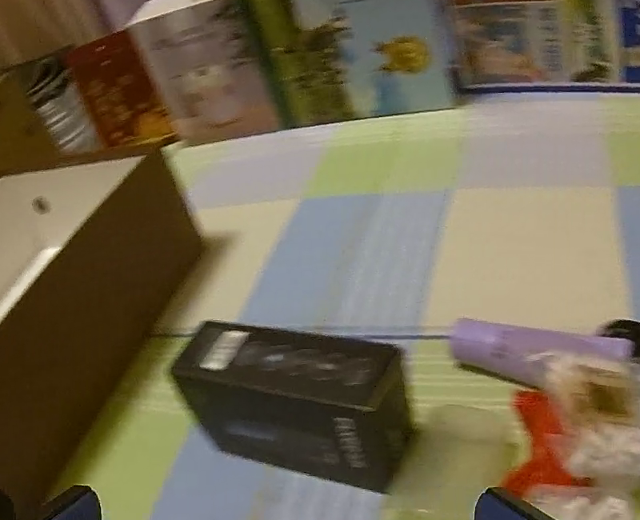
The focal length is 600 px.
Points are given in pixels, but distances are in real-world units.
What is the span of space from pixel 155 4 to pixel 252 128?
0.20 metres

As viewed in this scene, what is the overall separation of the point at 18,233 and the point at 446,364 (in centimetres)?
49.0

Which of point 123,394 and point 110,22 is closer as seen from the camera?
point 123,394

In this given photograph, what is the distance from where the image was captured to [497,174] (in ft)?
1.72

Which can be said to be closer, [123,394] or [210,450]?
[210,450]

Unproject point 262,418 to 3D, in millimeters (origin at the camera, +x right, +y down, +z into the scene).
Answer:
(-31, 85, 313)

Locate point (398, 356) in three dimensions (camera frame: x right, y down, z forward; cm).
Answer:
(3.9, 4.7, 29.2)

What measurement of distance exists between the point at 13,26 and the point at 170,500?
1.90 m

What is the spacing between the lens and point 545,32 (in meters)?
0.57

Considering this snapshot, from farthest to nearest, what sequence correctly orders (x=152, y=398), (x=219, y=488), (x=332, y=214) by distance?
1. (x=332, y=214)
2. (x=152, y=398)
3. (x=219, y=488)

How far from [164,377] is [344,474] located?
0.595 ft

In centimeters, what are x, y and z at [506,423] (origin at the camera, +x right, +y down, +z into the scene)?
(11.0, 9.2, 32.7)

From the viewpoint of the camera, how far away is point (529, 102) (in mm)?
609

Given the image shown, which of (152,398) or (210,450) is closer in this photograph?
(210,450)

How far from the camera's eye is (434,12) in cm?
56.7

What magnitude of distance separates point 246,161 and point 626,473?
52.3 cm

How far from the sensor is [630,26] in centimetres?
53.3

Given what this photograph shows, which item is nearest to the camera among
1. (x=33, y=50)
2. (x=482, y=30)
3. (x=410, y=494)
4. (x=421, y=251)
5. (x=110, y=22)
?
(x=410, y=494)

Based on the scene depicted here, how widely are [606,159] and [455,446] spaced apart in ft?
1.07

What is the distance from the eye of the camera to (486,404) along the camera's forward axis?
1.126 ft

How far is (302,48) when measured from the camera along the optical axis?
2.036 ft

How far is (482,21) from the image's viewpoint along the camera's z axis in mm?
592

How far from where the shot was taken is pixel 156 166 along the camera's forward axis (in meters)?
0.48
